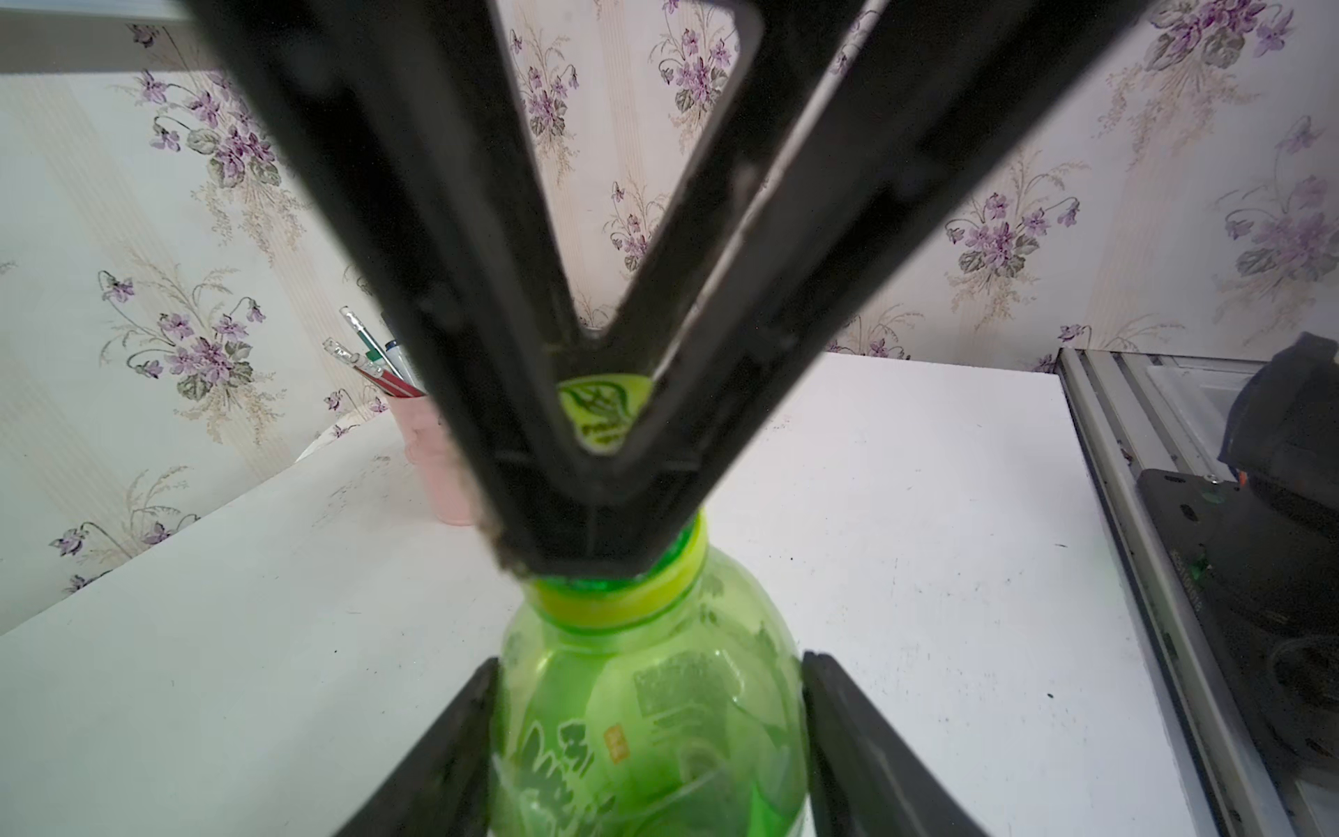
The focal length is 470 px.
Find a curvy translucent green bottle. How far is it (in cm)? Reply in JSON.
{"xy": [648, 716], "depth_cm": 7.5}
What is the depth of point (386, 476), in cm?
46.2
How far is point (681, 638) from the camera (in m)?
0.079
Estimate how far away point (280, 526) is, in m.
0.414
